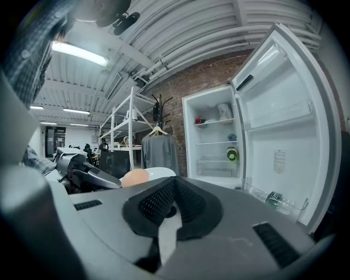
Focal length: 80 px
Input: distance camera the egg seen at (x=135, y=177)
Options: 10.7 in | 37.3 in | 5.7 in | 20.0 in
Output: 5.7 in
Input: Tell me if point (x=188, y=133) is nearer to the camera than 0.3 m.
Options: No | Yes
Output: No
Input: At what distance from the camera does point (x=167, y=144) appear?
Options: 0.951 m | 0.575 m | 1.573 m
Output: 0.951 m
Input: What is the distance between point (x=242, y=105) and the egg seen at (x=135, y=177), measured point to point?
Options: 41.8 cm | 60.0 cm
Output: 60.0 cm
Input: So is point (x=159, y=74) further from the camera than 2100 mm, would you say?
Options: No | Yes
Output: No
